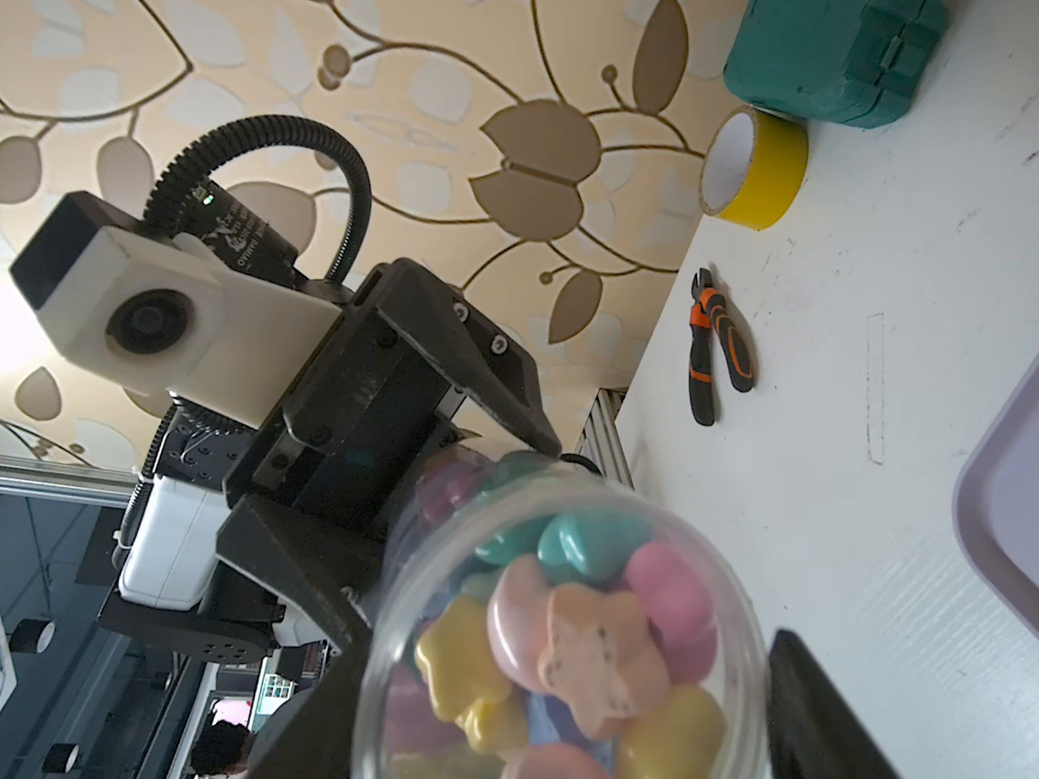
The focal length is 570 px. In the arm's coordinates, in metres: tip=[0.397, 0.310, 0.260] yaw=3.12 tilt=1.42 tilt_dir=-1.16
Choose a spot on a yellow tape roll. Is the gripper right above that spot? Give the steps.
Yellow tape roll: pixel (758, 167)
Where the gripper would land: (553, 675)
Gap right in the picture ≈ -0.106 m (as if seen from straight overhead; perspective puts the point's pixel right of the landing spot)
Gap up in the picture ≈ 0.366 m
Picture right, in the arm's axes = (cos(yaw), sin(yaw)) = (cos(3.12), sin(3.12)) = (-1.000, 0.022)
Picture up, in the arm's axes = (-sin(yaw), cos(yaw)) = (-0.022, -1.000)
Move = gap right × picture right + gap up × picture up = -0.106 × (-1.000, 0.022) + 0.366 × (-0.022, -1.000) = (0.098, -0.368) m
Target = tip + move = (0.397, 0.310) + (0.098, -0.368) = (0.495, -0.058) m
Length of the move = √(0.098² + (-0.368)²) = 0.381 m
Lined up (within 0.02 m)? 0.381 ≥ 0.02, so no
